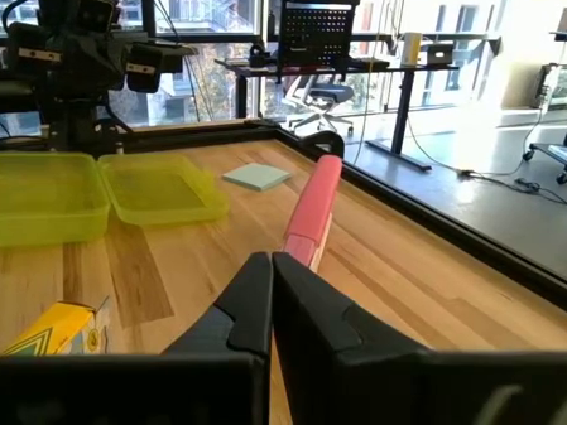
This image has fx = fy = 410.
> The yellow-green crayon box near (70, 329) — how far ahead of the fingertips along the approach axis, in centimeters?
9 cm.
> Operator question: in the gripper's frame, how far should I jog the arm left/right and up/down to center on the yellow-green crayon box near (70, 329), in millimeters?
Left by 102 mm, then down by 90 mm.
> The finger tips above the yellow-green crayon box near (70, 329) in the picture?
Yes.
